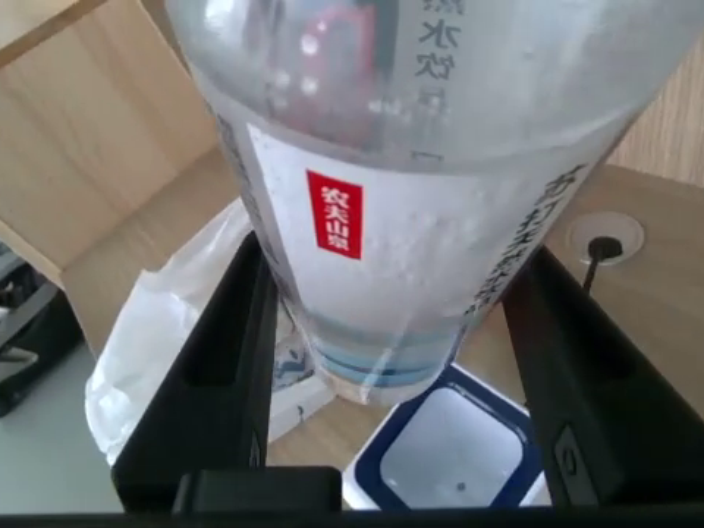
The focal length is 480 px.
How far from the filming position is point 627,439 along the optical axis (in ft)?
0.23

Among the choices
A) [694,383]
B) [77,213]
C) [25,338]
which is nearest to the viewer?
[694,383]

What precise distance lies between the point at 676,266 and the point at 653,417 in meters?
0.38

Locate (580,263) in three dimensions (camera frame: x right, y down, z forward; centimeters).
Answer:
(19.7, -0.1, 41.8)

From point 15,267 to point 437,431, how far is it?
2.02m

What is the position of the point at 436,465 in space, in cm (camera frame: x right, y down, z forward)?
(4.9, 11.7, 27.9)

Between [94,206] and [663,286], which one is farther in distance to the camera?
[94,206]

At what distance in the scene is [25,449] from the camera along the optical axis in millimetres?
1512

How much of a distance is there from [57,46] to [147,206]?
0.24m

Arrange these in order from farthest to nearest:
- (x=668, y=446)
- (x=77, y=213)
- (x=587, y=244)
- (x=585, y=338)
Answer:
(x=77, y=213) → (x=587, y=244) → (x=585, y=338) → (x=668, y=446)

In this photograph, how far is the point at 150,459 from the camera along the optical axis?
0.228ft

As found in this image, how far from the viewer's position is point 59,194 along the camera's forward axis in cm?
66.2

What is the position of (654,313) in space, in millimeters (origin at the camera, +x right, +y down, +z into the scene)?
(230, 37, 367)

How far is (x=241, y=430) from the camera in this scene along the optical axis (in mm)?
75

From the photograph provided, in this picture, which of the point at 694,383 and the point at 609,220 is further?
the point at 609,220

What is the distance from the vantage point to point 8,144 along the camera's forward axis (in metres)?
0.60

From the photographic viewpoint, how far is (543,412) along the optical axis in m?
0.10

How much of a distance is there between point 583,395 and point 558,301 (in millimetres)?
24

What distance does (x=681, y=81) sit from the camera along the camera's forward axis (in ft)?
1.13

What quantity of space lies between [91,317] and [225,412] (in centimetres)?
60.0

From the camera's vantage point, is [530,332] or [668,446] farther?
[530,332]

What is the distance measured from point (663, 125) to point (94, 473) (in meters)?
1.58

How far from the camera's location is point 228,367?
0.279 feet
